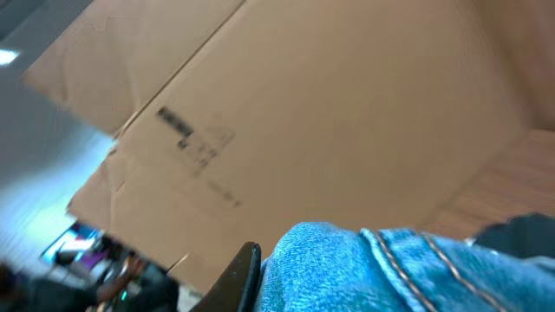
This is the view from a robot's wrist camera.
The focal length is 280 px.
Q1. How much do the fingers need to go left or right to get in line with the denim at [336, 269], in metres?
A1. Right by 0.015 metres.

